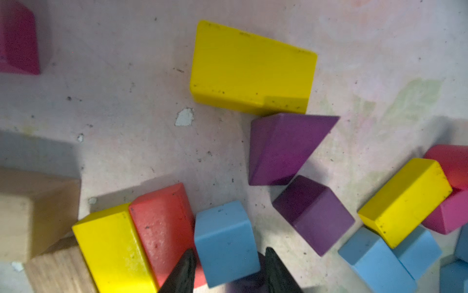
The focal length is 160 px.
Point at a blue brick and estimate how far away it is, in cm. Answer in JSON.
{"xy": [225, 241], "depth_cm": 8.3}
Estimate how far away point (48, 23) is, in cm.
8.0
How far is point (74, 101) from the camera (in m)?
0.087
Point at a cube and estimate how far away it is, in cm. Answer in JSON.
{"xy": [252, 74], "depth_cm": 7.4}
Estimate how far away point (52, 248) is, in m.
0.089
